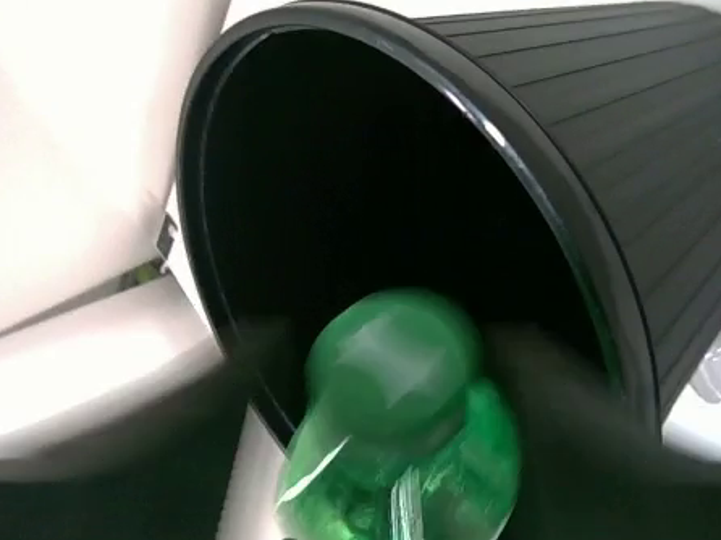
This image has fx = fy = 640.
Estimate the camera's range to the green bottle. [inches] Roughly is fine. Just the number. 6
